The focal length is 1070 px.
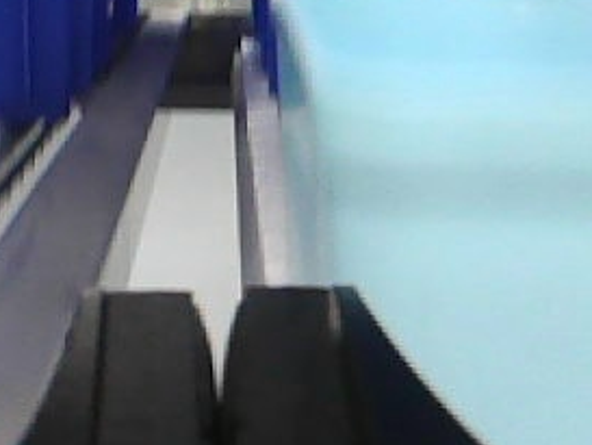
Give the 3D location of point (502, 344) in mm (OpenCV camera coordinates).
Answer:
(42, 24, 232)

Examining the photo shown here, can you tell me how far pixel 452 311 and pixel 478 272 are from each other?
0.45 inches

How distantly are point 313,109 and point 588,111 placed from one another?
0.05 metres

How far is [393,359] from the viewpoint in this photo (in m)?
0.10

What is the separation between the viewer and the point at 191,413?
0.09 m

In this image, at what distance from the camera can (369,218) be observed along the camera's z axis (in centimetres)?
21.7

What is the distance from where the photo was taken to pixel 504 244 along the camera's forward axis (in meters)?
0.22

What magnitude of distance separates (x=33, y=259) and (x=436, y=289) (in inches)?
8.48

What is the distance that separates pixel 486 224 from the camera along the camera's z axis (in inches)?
8.47

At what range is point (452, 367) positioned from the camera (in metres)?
0.24

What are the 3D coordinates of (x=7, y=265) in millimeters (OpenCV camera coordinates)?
(-106, 16, 394)

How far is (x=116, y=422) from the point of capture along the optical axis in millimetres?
92

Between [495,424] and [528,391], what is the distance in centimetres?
1.2

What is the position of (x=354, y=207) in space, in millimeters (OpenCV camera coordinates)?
(12, -3, 215)

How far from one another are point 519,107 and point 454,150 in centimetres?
1.5

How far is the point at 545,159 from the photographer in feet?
0.68

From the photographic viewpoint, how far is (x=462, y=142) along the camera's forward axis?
0.21m

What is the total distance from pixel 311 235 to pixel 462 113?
2.19 inches
